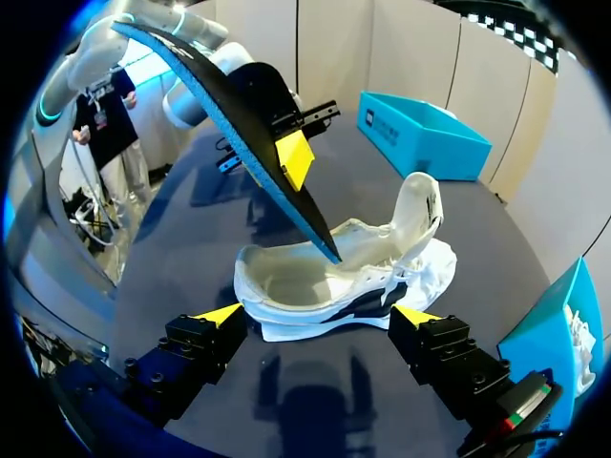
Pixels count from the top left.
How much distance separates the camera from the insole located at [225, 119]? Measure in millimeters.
Approx. 59 millimeters
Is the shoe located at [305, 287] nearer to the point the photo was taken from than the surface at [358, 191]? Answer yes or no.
Yes
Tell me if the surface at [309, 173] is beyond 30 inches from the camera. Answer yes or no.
No
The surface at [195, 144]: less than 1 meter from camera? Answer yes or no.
Yes
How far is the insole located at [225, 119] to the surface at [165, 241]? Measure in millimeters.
Approx. 363 millimeters
